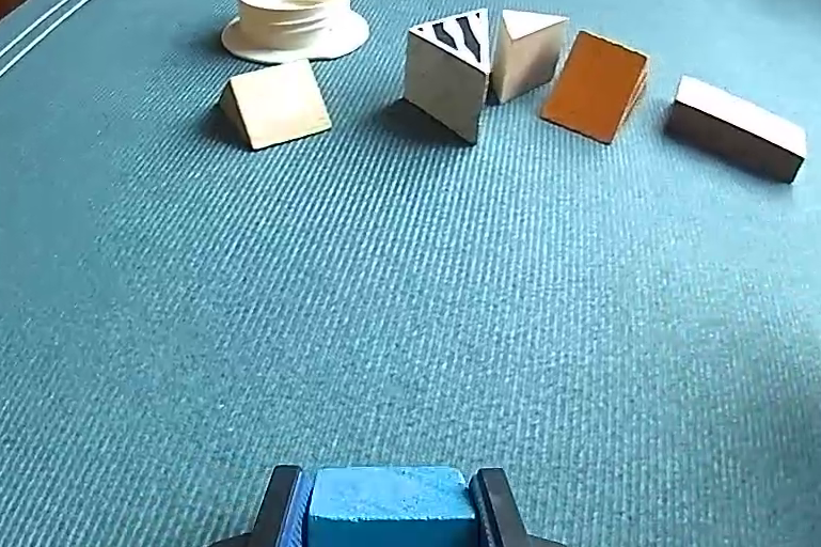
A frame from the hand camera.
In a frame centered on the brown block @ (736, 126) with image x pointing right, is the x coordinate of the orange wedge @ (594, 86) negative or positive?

negative

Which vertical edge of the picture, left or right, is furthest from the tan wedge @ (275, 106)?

right

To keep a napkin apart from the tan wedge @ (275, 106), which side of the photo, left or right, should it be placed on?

right

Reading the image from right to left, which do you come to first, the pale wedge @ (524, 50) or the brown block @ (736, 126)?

the brown block

